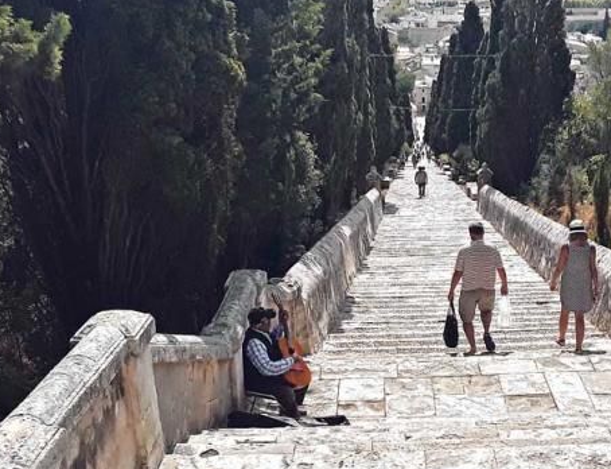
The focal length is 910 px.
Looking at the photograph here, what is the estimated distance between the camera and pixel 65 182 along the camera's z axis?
9328 millimetres

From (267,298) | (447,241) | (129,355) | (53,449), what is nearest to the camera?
(53,449)

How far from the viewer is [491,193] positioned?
87.3 feet

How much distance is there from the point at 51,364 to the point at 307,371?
3.82 m

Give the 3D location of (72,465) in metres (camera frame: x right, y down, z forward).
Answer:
(-1.05, 1.04, 4.17)

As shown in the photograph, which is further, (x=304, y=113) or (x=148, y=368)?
(x=304, y=113)

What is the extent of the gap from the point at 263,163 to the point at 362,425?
17.0ft

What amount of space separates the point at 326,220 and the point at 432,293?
203 inches

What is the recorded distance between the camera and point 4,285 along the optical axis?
1070cm

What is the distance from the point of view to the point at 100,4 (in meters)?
8.93

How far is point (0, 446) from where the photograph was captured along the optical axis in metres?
3.63

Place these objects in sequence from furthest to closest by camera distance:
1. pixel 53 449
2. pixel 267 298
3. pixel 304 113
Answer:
pixel 304 113 → pixel 267 298 → pixel 53 449

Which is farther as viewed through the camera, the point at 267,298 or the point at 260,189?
the point at 260,189

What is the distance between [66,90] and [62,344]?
275 cm

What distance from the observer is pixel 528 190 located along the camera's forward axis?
29.9 meters

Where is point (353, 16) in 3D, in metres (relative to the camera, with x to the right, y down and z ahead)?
(1.36, -5.99, 25.72)

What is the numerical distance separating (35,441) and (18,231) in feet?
23.9

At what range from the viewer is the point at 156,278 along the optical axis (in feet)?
33.4

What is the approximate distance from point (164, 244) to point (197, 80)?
1.81 metres

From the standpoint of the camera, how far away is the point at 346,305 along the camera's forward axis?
542 inches

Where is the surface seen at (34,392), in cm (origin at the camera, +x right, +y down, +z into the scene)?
(-121, 71, 420)

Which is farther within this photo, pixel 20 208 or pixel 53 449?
pixel 20 208

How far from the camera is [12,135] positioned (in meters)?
9.21
